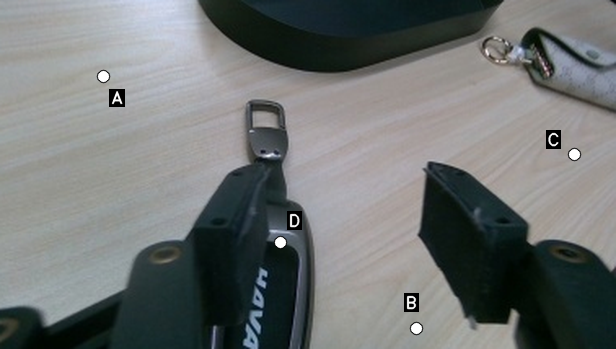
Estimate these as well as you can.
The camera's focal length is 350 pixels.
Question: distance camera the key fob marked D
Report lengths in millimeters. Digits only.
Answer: 141

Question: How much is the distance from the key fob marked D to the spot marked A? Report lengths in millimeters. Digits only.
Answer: 130

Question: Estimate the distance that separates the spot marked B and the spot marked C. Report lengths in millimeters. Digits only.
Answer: 203

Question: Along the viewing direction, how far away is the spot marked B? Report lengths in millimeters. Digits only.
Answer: 158

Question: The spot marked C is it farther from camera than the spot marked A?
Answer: Yep

